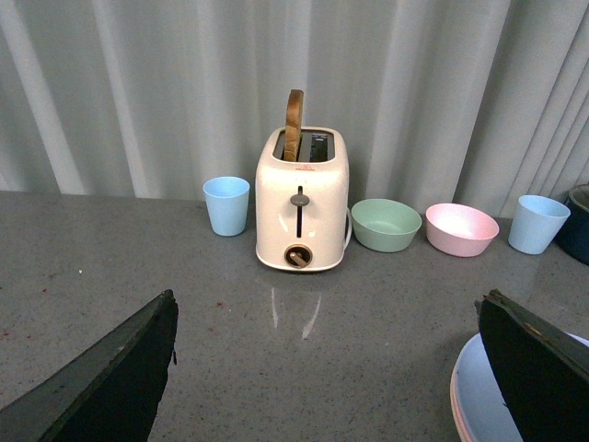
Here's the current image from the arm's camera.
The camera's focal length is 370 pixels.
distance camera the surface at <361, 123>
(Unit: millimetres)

approx. 658mm

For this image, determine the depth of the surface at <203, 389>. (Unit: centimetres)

approx. 38.6cm

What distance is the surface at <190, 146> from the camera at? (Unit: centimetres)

approx. 69.8cm

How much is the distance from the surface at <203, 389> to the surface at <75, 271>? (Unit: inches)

approx. 11.7in

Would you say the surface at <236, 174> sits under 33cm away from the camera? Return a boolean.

false

